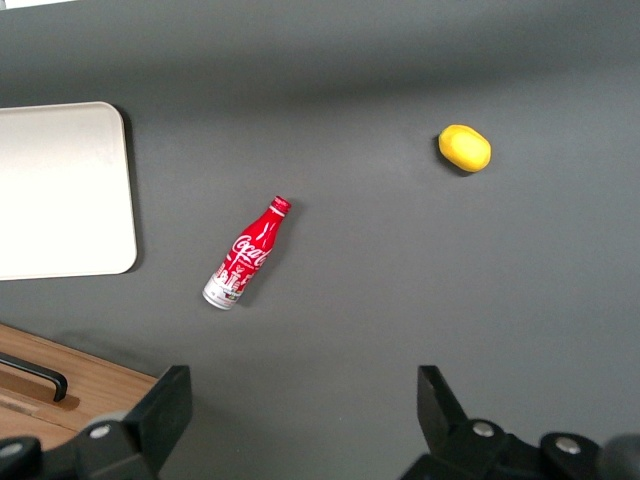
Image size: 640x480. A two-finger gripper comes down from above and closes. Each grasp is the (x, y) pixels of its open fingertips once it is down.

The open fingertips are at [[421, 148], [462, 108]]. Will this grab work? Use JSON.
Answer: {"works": false, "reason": "slips"}

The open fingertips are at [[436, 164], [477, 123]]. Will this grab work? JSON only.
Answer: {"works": true}

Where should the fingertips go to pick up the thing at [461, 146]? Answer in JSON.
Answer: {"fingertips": [[446, 168], [478, 130]]}

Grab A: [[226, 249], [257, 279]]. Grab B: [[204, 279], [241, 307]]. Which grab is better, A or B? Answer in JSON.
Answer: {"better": "A", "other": "off_balance"}

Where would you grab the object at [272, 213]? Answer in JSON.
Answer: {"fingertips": [[231, 238], [270, 265]]}

